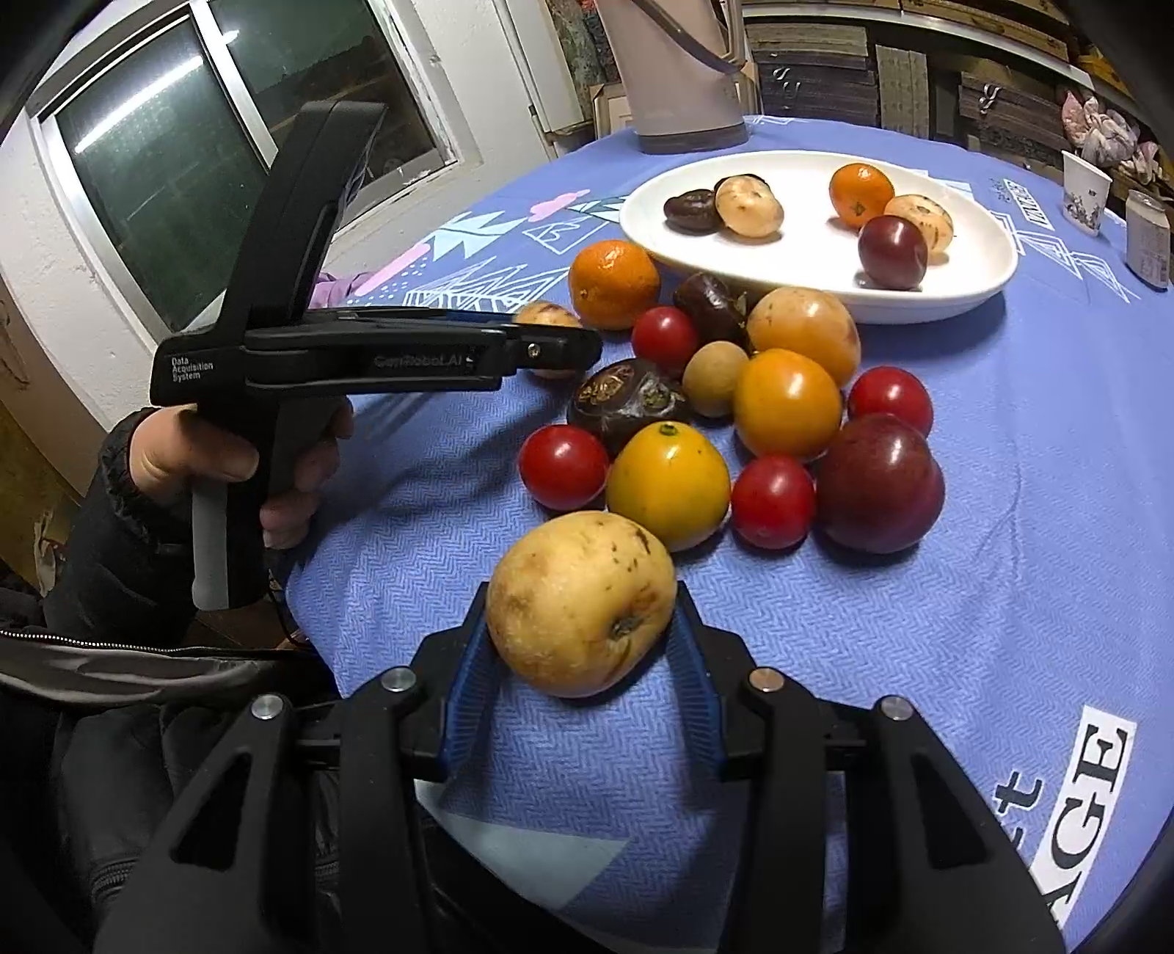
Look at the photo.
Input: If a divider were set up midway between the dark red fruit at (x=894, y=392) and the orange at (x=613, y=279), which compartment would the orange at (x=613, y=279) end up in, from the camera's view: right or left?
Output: left
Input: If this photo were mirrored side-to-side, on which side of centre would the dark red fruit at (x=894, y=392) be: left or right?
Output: left
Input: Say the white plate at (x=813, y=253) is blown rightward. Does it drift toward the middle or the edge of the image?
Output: the edge
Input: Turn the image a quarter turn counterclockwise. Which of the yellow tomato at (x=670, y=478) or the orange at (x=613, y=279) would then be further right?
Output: the yellow tomato
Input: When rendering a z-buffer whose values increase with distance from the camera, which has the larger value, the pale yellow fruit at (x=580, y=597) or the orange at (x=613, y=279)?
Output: the orange
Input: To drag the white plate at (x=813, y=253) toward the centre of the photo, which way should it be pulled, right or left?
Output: left
